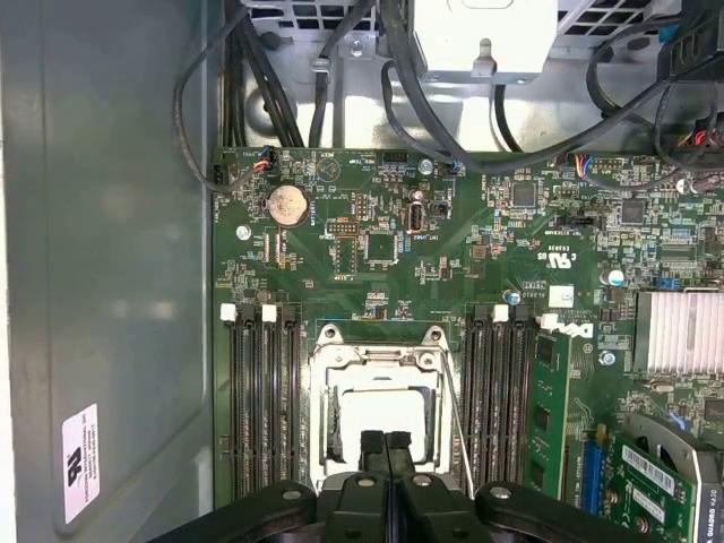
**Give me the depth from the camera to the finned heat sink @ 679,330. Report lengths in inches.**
9.0in.

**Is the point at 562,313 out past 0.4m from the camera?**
No.

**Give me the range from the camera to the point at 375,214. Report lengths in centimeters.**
23.5cm.

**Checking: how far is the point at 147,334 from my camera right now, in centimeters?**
17.3cm.

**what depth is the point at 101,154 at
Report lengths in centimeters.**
13.7cm.

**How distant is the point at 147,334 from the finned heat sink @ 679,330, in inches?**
9.9in.

